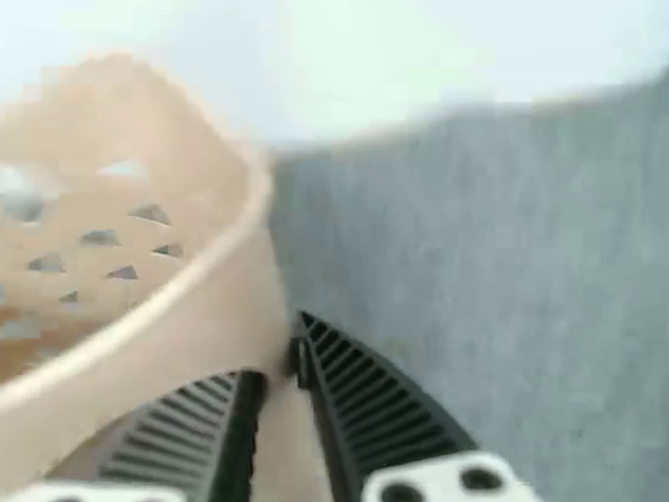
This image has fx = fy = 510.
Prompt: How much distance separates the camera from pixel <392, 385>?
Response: 4.1 inches

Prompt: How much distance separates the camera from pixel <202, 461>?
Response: 3.3 inches

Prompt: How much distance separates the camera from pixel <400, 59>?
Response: 12.7 inches

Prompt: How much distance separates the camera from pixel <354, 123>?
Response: 13.3 inches

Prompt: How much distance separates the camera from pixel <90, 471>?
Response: 3.2 inches

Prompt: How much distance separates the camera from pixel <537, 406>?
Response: 10.2 inches

